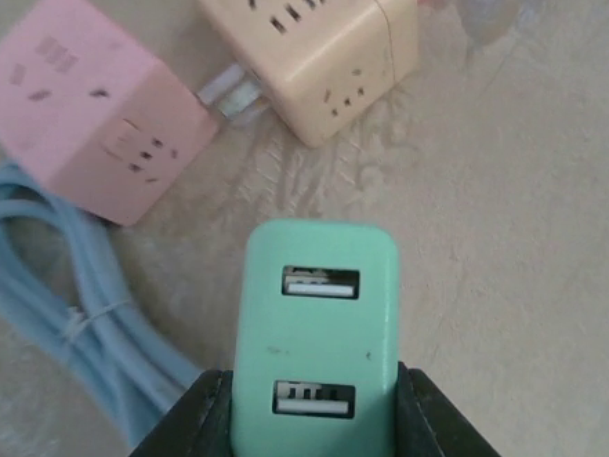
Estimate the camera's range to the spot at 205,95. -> 22.2 centimetres
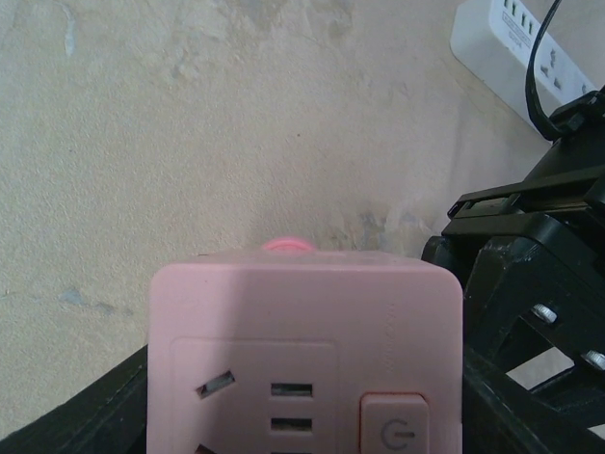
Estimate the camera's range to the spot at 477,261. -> 12.8 centimetres
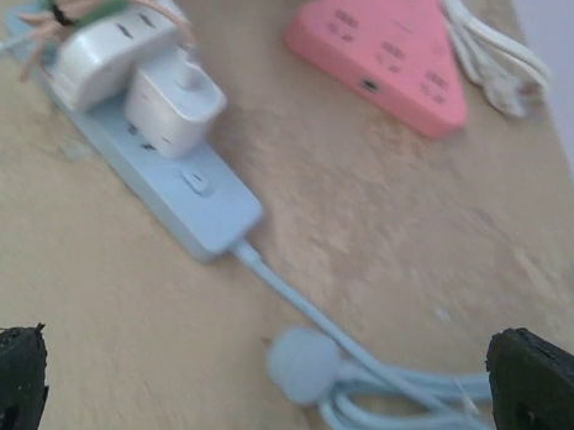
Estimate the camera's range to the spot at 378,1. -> 36.4 centimetres
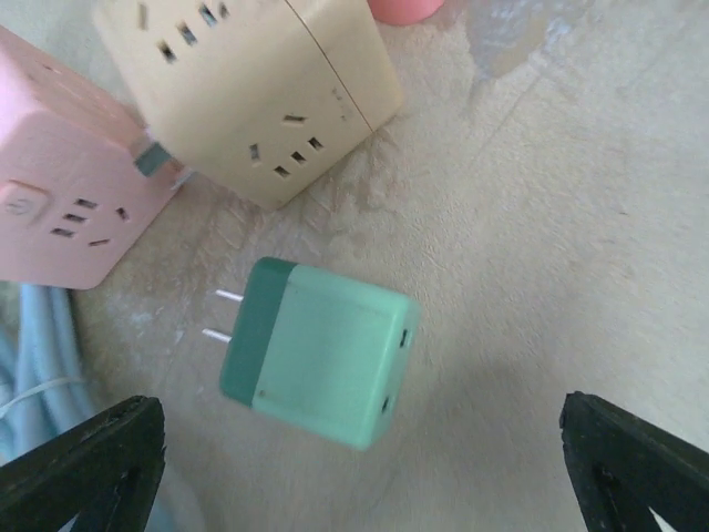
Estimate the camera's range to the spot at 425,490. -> 12.1 centimetres
